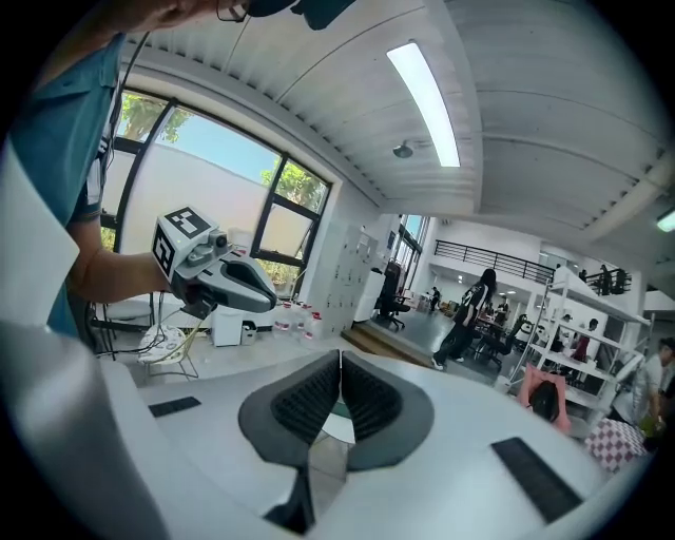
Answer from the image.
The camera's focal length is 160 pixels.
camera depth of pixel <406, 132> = 4.8 feet
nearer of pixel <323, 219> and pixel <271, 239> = pixel <271, 239>
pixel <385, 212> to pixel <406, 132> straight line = 6.9 feet
